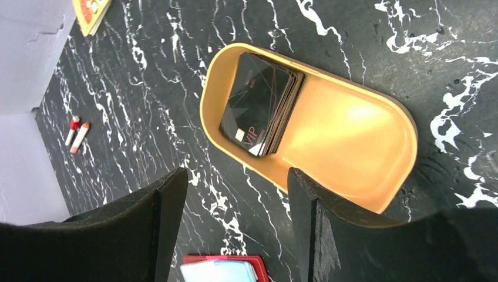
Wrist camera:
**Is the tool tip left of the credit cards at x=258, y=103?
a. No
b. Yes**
b.

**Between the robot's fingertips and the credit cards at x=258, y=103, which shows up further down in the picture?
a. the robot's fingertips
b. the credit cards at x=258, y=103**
a.

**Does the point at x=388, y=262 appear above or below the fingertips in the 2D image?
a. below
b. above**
a.

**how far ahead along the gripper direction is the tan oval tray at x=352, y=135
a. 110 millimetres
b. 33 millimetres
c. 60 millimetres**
c.

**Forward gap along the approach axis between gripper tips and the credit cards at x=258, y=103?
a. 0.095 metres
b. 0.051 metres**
a.

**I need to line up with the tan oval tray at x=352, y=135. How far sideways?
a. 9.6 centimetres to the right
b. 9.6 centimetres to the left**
a.

